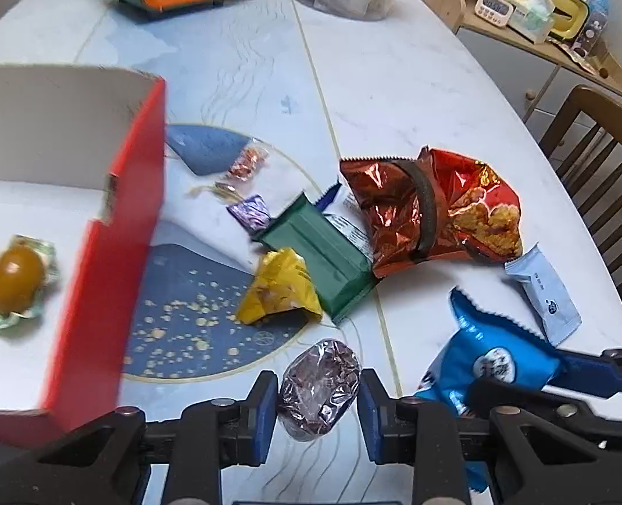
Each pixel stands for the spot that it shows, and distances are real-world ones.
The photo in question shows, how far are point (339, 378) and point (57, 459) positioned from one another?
3.58 inches

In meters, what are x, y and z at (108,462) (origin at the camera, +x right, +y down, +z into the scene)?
(-0.039, 0.039, 0.069)

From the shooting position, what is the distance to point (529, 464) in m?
0.065

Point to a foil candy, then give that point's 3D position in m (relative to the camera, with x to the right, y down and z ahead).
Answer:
(320, 391), at (0.003, 0.045, 0.136)

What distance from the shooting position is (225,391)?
0.800 ft

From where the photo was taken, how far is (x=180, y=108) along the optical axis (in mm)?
394

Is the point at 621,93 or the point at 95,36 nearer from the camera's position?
the point at 95,36

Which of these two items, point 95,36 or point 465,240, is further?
point 95,36

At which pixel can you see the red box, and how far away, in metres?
(101,297), 0.181 metres

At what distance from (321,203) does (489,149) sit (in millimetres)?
268

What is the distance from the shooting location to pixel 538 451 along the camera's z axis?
7.7cm

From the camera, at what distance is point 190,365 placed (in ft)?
0.814

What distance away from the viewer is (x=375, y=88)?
50.4 cm

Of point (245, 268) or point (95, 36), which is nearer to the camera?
point (245, 268)

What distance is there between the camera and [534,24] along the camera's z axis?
2.539 feet

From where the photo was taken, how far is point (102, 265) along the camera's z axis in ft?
0.588

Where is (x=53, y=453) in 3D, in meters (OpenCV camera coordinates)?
(-0.054, 0.041, 0.072)

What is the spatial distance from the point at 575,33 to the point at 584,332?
962 mm

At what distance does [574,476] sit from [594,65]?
1206 mm
